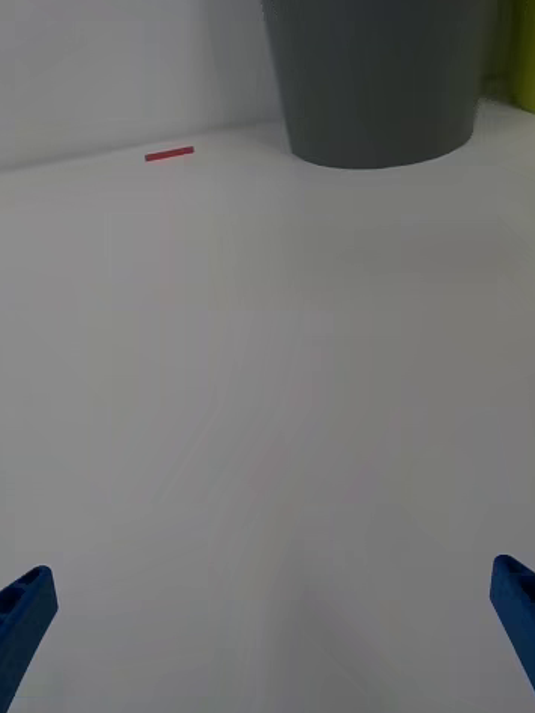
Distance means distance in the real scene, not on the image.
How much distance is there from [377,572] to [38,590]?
106 millimetres

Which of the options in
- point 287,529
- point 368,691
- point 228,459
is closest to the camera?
point 368,691

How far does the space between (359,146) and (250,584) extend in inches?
14.73

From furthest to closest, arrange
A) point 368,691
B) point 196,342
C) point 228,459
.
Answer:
point 196,342 → point 228,459 → point 368,691

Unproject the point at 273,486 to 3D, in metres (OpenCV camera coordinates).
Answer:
(0.002, 0.049, 0.221)

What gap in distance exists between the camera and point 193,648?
173mm

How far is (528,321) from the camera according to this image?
0.933 feet

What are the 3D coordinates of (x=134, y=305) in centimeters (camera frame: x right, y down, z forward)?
(-7.7, -2.9, 34.9)

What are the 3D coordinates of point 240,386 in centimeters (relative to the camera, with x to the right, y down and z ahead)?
(-1.2, 1.4, 27.3)

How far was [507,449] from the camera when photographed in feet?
0.723

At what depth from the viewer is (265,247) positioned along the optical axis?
0.385 metres

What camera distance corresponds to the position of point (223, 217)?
1.427 ft

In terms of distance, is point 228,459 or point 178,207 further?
point 178,207

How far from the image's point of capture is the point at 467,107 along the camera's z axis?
0.468 meters

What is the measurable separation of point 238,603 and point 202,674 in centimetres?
2.4

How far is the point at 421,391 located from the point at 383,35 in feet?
0.923

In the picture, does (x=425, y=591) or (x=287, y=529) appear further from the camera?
(x=287, y=529)

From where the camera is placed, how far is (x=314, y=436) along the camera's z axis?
0.241 m

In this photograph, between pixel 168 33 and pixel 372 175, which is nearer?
pixel 372 175

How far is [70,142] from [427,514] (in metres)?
0.522

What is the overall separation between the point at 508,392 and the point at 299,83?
0.327 meters

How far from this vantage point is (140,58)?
1.808 feet

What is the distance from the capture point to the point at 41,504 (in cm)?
23.1
